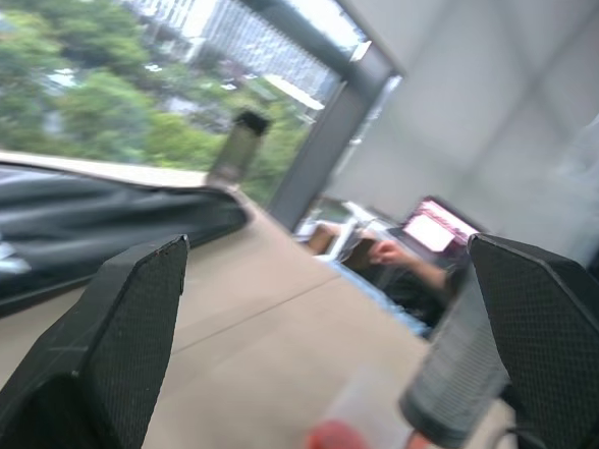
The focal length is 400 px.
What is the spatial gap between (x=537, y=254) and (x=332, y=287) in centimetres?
60.2

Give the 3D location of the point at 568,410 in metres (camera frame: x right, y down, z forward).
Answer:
(0.045, 0.031, 0.066)

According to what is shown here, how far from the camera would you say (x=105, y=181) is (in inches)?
16.99

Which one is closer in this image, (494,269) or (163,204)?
(494,269)

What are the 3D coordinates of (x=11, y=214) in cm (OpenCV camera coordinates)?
(-22.3, -0.8, 30.2)

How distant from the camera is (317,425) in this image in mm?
363

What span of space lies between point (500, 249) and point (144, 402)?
81 mm

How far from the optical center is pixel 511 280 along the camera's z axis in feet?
0.277

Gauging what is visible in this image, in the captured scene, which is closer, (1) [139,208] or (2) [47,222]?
(2) [47,222]

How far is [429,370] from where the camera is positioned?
0.297m

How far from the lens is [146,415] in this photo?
74 mm

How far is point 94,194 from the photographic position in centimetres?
39.7

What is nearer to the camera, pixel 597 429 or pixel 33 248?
pixel 597 429

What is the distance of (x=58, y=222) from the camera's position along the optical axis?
33.3cm

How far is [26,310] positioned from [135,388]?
269mm

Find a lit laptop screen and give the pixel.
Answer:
(437, 227)

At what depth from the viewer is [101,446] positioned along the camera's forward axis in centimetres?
6.0

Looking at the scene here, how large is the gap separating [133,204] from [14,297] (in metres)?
0.190
